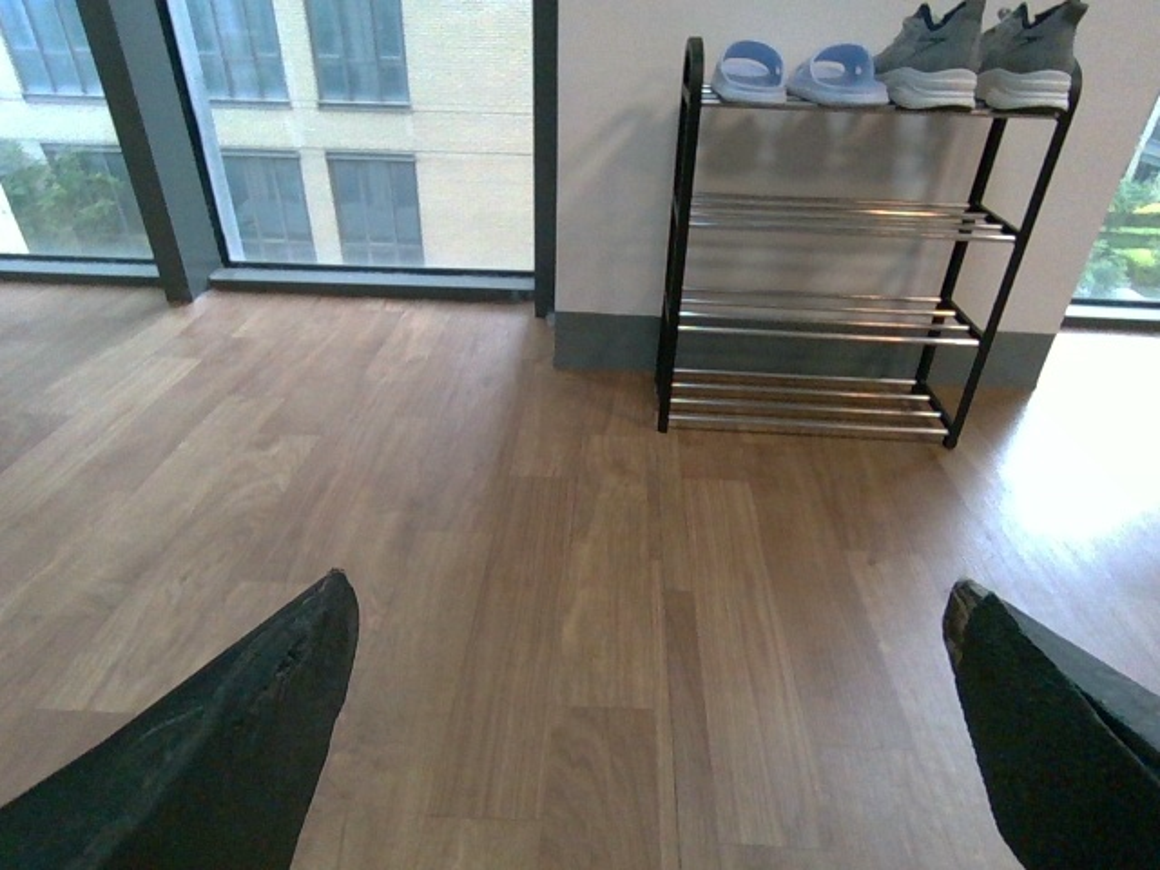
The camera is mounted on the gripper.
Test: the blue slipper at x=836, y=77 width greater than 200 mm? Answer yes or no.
No
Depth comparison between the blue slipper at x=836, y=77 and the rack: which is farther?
The rack
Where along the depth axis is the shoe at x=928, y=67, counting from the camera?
930 mm
